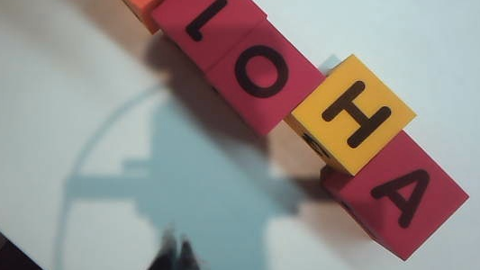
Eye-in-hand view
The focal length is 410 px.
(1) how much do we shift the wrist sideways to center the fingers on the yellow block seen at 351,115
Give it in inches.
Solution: 3 inches right to line up with the yellow block seen at 351,115.
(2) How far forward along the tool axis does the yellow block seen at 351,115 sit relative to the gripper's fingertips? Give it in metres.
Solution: About 0.13 metres, forward only.
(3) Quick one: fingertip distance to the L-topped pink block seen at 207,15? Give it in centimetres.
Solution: 17 centimetres from the fingertips.
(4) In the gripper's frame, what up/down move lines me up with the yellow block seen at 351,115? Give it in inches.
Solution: The gripper's vertical error to the yellow block seen at 351,115, expressed in its own frame, is 2 inches down.
